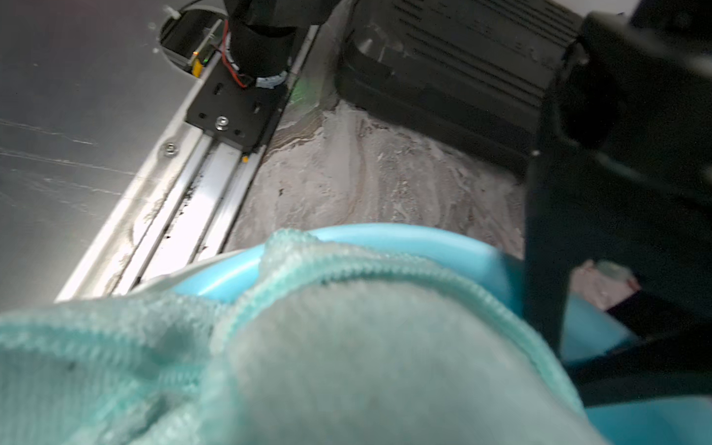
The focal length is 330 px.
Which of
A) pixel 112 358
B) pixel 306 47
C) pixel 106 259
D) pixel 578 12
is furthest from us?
pixel 578 12

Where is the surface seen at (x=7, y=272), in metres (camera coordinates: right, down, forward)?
(-0.245, 0.033, 0.208)

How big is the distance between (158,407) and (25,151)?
30.3 centimetres

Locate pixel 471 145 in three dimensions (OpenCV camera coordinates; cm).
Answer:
(14.1, -9.1, 42.3)

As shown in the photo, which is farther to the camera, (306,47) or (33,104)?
(306,47)

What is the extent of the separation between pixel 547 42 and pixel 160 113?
534 mm

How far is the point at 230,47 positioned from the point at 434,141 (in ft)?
0.838

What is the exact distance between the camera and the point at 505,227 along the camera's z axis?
43.0 centimetres

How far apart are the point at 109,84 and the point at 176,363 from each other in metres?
0.327

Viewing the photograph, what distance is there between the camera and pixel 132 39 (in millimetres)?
300

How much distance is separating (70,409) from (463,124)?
1.350 ft

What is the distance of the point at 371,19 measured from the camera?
1.172 feet

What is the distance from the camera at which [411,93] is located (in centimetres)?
36.6

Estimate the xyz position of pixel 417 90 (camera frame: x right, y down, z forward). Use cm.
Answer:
(6.5, -13.6, 36.3)

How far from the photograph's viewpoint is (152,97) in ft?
0.950

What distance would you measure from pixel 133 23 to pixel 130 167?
0.525ft

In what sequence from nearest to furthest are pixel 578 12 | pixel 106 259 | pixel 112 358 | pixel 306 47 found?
pixel 112 358 → pixel 106 259 → pixel 306 47 → pixel 578 12

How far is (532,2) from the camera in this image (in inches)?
21.08

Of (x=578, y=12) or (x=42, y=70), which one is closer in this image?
(x=42, y=70)

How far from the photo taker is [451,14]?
42.7 centimetres

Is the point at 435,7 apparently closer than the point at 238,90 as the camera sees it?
No

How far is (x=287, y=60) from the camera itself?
12.53 inches

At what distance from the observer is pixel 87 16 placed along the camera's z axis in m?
0.291
